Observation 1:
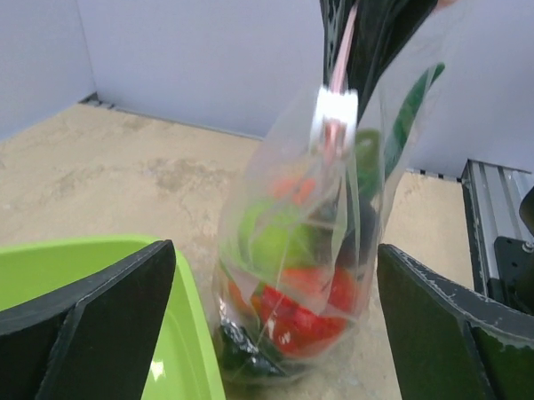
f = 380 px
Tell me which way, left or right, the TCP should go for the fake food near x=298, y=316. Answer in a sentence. Relative to the end effector, the fake food near x=298, y=316 falls on the right.
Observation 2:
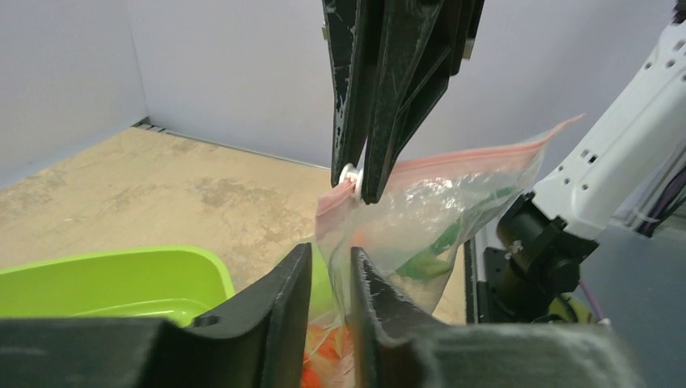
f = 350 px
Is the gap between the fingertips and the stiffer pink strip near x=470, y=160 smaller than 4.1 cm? nope
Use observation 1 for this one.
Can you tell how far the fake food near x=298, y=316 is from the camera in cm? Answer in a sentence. The depth of the fake food near x=298, y=316 is 23.5 cm.
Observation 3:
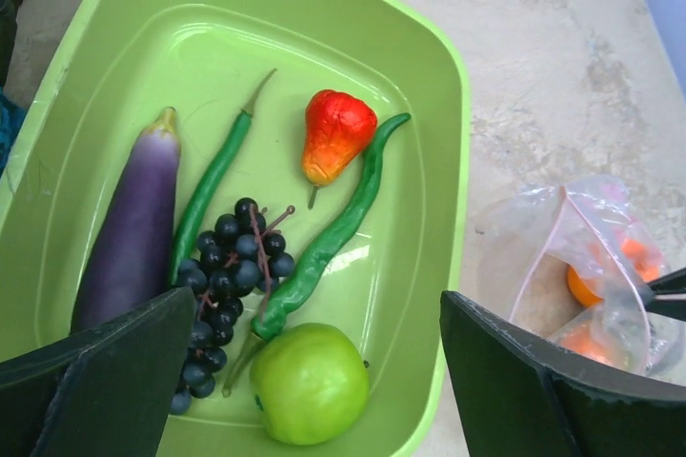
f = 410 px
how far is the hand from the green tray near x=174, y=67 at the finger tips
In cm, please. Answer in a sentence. Distance from the claw tips to the green tray near x=174, y=67 is estimated at 27.4 cm.
